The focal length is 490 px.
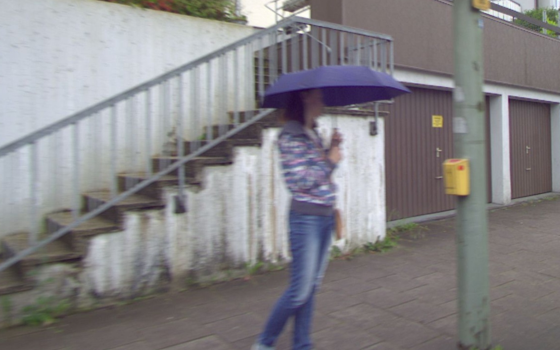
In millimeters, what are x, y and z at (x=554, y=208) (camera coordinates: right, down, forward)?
(5088, 614, 8605)

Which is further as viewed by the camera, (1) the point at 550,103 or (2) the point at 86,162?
(1) the point at 550,103

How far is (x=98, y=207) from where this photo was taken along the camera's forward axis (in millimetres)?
4047

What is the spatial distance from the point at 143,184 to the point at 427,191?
5375mm

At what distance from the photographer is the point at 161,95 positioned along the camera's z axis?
5663 millimetres

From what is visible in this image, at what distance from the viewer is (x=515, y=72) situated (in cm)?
942

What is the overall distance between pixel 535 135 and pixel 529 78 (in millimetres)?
1619

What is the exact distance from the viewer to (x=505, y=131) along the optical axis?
9.45 m

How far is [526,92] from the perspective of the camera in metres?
9.91

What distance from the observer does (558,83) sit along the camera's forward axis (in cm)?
1067

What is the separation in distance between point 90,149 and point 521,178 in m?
8.87

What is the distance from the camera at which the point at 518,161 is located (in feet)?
33.6

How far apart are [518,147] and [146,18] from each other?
8252mm

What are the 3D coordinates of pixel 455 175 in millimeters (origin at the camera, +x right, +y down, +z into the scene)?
(3250, 18, 8781)

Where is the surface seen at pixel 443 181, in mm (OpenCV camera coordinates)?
(2912, 128, 8521)

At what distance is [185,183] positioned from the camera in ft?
14.9

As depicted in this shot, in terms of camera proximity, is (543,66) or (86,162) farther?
(543,66)

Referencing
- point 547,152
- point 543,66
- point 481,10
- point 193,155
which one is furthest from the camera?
point 547,152

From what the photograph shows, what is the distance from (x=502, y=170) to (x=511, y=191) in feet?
1.56

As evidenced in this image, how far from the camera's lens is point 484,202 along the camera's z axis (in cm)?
944

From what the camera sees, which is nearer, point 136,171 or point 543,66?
point 136,171

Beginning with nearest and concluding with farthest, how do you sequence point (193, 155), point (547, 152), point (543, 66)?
point (193, 155), point (543, 66), point (547, 152)

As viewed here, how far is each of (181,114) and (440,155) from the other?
5.48 metres
